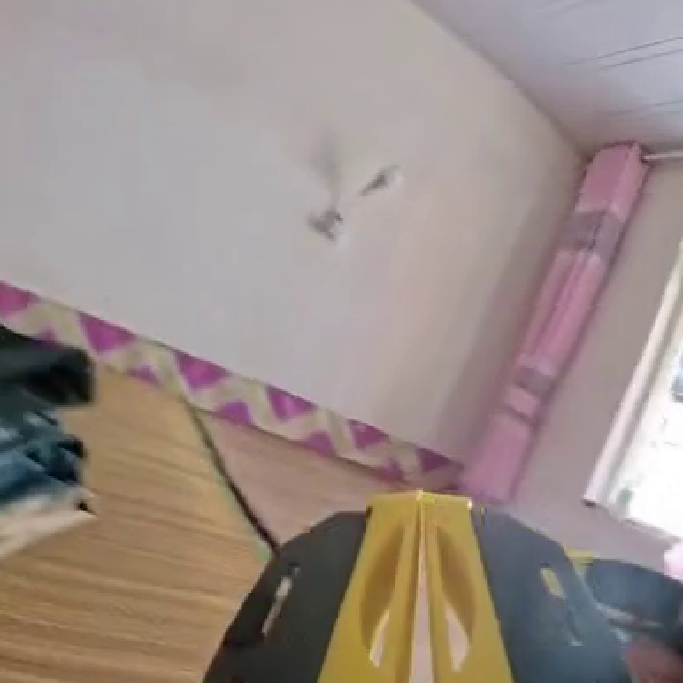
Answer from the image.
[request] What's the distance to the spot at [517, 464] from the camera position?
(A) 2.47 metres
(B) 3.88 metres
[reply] A
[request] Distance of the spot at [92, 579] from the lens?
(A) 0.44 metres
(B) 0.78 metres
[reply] A
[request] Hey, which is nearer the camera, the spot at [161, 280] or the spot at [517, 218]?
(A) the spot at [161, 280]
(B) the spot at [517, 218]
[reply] A
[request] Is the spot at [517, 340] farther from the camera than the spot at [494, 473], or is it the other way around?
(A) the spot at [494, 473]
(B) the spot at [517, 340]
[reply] B
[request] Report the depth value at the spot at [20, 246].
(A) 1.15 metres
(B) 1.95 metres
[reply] B
